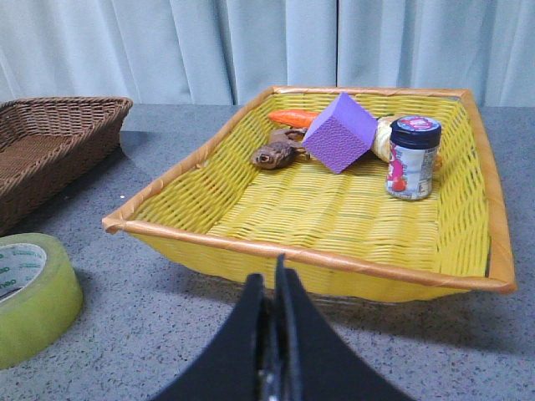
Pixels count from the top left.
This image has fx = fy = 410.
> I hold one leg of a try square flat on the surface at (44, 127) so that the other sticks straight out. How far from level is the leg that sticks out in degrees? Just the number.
14
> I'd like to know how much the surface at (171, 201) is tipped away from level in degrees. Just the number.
60
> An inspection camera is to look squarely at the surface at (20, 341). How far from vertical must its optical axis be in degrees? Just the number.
88
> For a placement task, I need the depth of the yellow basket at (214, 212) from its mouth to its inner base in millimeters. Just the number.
72
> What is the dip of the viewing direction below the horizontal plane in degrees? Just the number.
32
